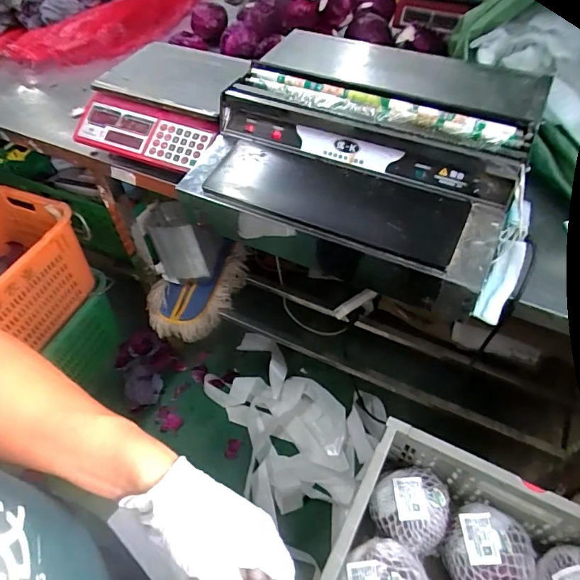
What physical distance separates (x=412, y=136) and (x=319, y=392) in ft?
3.213

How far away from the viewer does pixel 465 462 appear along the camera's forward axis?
601mm

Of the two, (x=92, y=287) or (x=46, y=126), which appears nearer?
(x=46, y=126)

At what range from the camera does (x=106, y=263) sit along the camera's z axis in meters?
1.415

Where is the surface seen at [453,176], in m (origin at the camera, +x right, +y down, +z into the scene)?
(0.245, -0.169, 0.660)

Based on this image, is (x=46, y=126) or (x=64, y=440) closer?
(x=64, y=440)

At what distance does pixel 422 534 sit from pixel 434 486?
0.067 metres

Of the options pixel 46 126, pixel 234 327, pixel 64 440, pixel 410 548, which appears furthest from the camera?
pixel 234 327

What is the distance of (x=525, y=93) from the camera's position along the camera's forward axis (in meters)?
0.700

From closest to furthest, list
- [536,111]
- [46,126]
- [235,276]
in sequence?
[536,111] → [46,126] → [235,276]

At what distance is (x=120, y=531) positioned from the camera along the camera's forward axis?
428mm

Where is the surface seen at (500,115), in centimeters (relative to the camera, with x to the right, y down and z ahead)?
(31.8, -26.3, 66.4)

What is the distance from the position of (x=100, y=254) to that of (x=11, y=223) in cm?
28.5

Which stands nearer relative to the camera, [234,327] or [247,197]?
[247,197]

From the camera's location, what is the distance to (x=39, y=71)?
1.179 metres

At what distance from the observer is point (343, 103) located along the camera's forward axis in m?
0.713

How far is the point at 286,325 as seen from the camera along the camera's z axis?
5.098ft

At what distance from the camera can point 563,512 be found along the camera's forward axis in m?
0.562

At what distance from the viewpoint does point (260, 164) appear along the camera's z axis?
2.396ft

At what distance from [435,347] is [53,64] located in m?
1.294

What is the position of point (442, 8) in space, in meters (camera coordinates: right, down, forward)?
(0.398, -0.736, 1.154)

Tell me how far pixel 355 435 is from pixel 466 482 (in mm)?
759

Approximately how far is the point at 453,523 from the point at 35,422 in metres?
0.559
